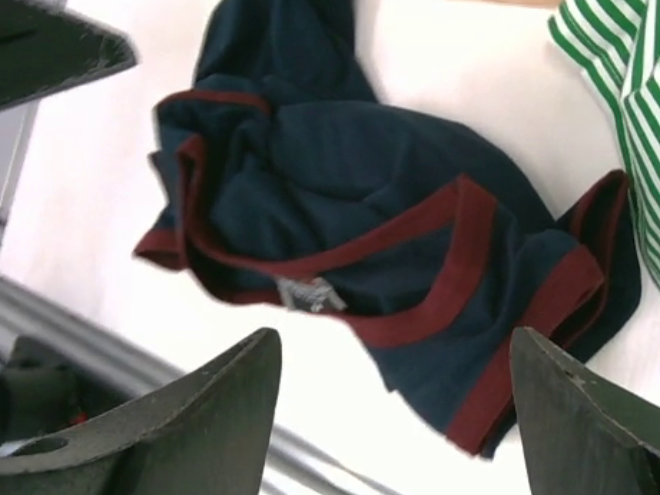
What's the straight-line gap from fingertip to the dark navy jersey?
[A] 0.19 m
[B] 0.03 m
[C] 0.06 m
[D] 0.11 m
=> A
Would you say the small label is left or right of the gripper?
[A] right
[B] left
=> B
